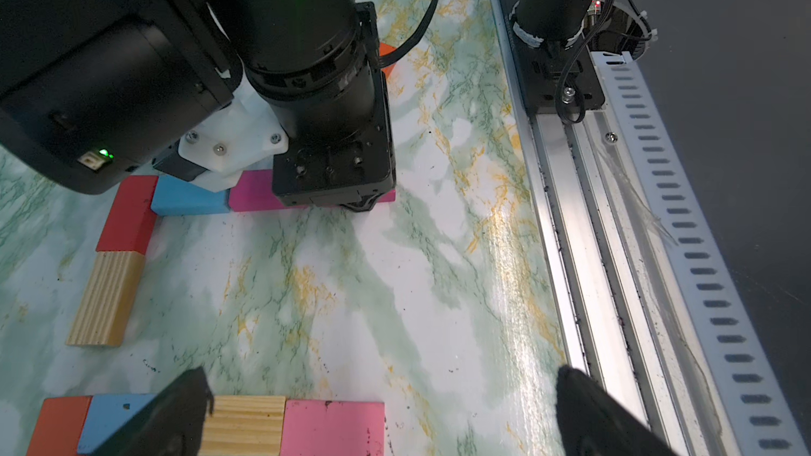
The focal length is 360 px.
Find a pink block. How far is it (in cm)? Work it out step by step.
Location: (333, 430)
Endpoints: (283, 430), (383, 433)
Apparent size = √((383 - 283)² + (433 - 430)²) = 100 px
Real size ≈ 5.9 cm
Distance = focal length × real size / apparent size = 360 × 5.9 / 100 = 21.2 cm
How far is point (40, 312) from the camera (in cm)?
26.2
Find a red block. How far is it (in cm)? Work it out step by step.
Location: (131, 217)
Endpoints: (111, 208), (154, 222)
Apparent size = √((154 - 111)² + (222 - 208)²) = 45 px
Real size ≈ 3.5 cm
Distance = focal length × real size / apparent size = 360 × 3.5 / 45 = 28.0 cm
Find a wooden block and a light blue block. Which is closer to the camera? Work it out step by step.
Wooden block: at (99, 325), depth ≈ 24.4 cm
Light blue block: at (182, 199), depth ≈ 28.5 cm
Depths: 24.4 < 28.5
Answer: wooden block
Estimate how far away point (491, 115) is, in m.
0.335
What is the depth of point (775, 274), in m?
0.262
